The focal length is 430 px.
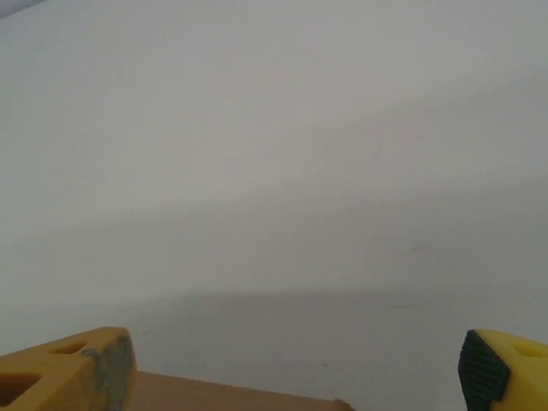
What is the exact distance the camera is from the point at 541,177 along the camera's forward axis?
241 millimetres

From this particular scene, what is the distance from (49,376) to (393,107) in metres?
0.283

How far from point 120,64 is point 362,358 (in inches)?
16.34

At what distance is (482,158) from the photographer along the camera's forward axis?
0.857ft

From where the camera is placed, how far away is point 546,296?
21.4cm

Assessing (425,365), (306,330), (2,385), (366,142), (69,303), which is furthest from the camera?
(69,303)

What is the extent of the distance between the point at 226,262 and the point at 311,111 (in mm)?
134

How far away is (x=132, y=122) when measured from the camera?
1.398 ft

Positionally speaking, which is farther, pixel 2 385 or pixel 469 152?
pixel 469 152

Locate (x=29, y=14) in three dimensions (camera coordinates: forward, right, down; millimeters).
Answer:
(666, -378, -295)

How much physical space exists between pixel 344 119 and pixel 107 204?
0.718 feet

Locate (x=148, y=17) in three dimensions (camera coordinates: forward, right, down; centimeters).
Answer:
(51.3, -15.0, -22.6)

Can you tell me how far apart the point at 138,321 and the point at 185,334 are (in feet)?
0.139

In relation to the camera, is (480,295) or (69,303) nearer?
(480,295)

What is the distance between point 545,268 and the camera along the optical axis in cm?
21.9

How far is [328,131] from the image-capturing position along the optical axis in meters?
0.321

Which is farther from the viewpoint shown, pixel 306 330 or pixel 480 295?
pixel 306 330

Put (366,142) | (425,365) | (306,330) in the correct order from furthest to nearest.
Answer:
(366,142)
(306,330)
(425,365)

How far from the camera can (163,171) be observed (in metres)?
0.374

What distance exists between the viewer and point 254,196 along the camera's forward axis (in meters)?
0.321

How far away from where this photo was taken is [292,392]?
0.803ft

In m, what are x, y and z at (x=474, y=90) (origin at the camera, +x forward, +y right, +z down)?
(0.285, 0.138, -0.079)

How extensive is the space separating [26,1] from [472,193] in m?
0.696
